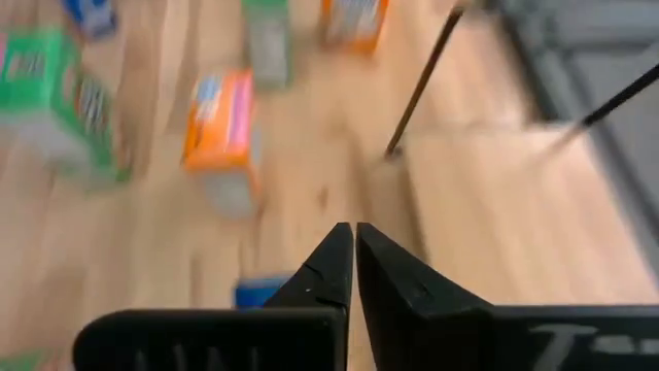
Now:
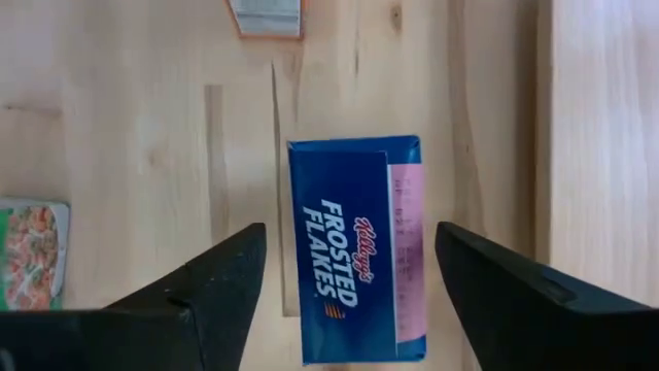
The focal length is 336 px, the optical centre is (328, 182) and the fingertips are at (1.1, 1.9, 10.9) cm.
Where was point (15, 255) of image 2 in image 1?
out of view
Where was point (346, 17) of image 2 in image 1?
[289, 203]
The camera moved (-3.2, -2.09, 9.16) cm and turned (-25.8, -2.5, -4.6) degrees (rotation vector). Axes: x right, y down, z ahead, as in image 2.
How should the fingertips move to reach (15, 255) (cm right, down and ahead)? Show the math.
In image 1: out of view, so can't triangulate
Depth: about 17.2 cm
Right of the camera: about -16.2 cm
Down from the camera: about 3.8 cm
From the fingertips = (right, down, depth) - fingertips = (-16.2, 3.8, 17.2) - (1.1, 1.9, 10.9) = (-17.3, 1.9, 6.3) cm
Is that point where the fingertips would close? no
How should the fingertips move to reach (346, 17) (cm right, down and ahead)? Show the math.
In image 1: (289, 203)
Lens distortion: small
Without the rotation = (289, 203) rotated by (25.8, 2.5, 4.6) degrees = (306, 42)
Shift in x = 306 - 346 = -40 px
Pixels from centre = 306 - 328 = -22 px
Depth = (focal length * move right - pixels from centre * move ahead) / shift = (336 * (-3.2) - (-22) * 9.16) / (-40) = (-1075.2 - (-201.52)) / (-40) = -873.68 / (-40) = 21.8 cm
Right of the camera = (x - centre x) * depth / focal length = (346 - 328) * 21.8 / 336 = 1.2 cm
Down from the camera = (y - centre y) * depth / focal length = (17 - 182) * 21.8 / 336 = -10.7 cm
From the fingertips = (right, down, depth) - fingertips = (1.2, -10.7, 21.8) - (1.1, 1.9, 10.9) = (0.1, -12.6, 10.9) cm
Is that point where the fingertips would close? no
